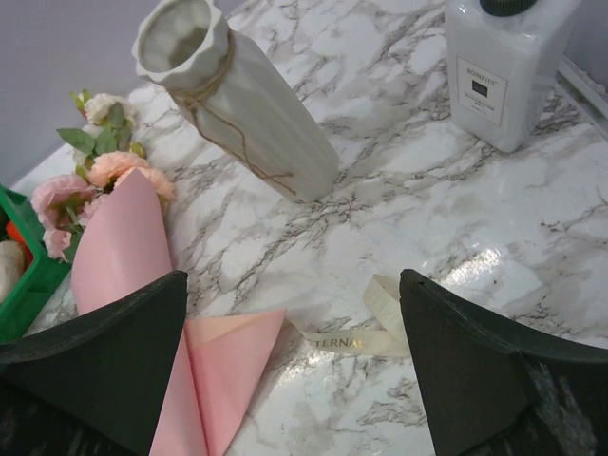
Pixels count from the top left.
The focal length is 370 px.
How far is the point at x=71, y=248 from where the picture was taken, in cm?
roughly 47.7 centimetres
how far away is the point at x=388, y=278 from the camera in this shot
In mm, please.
roughly 385 millimetres
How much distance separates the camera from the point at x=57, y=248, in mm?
roughly 523 millimetres
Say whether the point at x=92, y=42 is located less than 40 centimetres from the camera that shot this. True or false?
false
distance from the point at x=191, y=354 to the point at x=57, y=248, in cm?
roughly 25.9 centimetres
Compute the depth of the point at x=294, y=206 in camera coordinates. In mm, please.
roughly 452 millimetres
